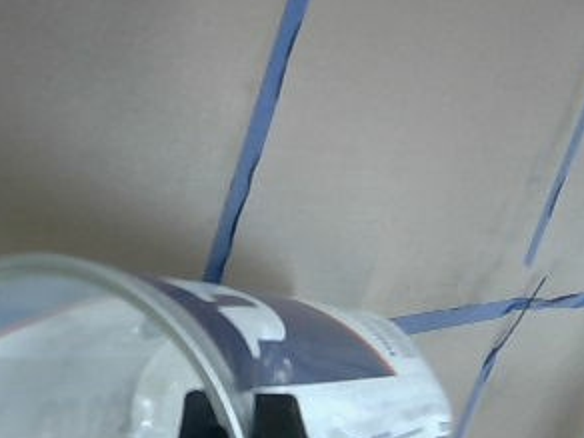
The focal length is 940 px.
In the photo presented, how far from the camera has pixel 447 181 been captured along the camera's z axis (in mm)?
394

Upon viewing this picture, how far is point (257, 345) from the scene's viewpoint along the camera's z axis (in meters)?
0.18

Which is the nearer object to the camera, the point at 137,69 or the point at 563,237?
the point at 137,69

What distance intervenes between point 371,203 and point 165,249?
0.10m

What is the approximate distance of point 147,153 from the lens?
255 millimetres

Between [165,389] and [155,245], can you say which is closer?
[165,389]

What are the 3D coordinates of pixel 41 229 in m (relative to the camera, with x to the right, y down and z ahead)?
(-0.064, 0.003, 0.235)

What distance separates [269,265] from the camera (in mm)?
320

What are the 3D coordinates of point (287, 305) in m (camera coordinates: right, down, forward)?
(-0.001, 0.020, 0.219)

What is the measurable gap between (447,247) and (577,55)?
0.11 metres

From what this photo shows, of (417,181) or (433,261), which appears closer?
(417,181)

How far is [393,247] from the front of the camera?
1.250 feet

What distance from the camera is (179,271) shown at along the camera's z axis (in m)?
0.28

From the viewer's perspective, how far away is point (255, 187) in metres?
0.30

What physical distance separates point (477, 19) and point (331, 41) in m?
0.09

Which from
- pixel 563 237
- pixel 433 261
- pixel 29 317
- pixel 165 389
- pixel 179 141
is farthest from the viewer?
pixel 563 237

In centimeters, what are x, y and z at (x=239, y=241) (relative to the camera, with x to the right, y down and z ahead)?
(-1.7, 0.7, 30.2)

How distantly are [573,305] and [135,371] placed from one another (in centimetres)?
40.5

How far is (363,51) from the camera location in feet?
1.03

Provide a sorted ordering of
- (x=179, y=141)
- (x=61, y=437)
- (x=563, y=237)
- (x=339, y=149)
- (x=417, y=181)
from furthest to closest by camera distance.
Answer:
1. (x=563, y=237)
2. (x=417, y=181)
3. (x=339, y=149)
4. (x=179, y=141)
5. (x=61, y=437)

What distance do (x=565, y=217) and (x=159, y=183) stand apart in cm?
30.1

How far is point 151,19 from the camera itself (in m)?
0.24

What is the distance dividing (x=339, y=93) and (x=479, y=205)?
13.6 centimetres
